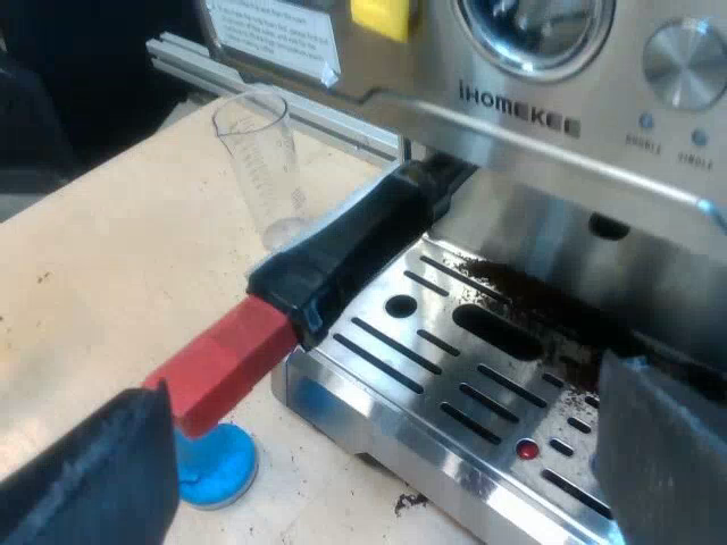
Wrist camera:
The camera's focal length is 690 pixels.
> I'm checking: the spot at pixel (452, 405) further than 0.2 metres from the camera? Return JSON.
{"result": true}
> I'm trying to tell which is farther from the camera, the spot at pixel (542, 161) or the drip tray located at (454, 375). Return JSON.
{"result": "drip tray located at (454, 375)"}
> Checking: how far is the holder located at (352, 250) from my camera right now? I need it in m. Return JSON.
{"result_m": 0.257}
> Given the tabletop located at (102, 284) and the spot at pixel (423, 365), return the one closer to the camera. Return JSON.
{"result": "spot at pixel (423, 365)"}
> From the viewpoint of this shot, is the espresso machine located at (534, 125) under 0.3 metres away? Return JSON.
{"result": true}
> Estimate the true distance between the blue tamper located at (216, 466) and the drip tray located at (454, 375). I need it in m. Return JSON.
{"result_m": 0.144}
